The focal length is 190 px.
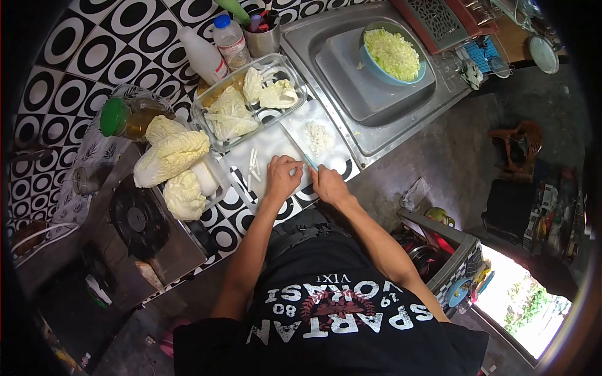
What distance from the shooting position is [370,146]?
0.54 meters

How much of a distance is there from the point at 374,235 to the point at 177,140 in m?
0.45

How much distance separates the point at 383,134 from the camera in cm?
53.2

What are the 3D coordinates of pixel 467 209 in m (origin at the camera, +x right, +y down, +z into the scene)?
(1.870, 0.233, 1.571)

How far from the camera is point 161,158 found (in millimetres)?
309

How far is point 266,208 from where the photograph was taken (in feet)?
1.43

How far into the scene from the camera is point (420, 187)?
4.766 feet

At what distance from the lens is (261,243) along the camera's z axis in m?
0.40

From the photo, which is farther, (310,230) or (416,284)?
(310,230)

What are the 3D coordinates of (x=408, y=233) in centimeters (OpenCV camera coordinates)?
(84.9, 36.0, 134.5)

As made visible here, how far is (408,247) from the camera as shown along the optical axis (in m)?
1.35

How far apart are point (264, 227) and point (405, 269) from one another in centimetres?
31.5

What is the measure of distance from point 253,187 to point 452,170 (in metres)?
1.85

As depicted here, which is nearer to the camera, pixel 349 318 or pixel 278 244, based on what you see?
pixel 349 318

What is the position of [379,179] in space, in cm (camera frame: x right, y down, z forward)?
(60.5, -7.4, 141.6)

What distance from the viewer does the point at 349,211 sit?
1.372ft

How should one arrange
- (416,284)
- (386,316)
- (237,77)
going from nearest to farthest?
(386,316)
(416,284)
(237,77)

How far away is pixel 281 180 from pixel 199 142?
20.7cm

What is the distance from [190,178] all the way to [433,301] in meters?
0.55

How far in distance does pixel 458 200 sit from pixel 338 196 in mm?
1904

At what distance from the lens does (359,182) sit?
1.42 metres

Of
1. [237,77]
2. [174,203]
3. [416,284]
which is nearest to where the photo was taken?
[416,284]
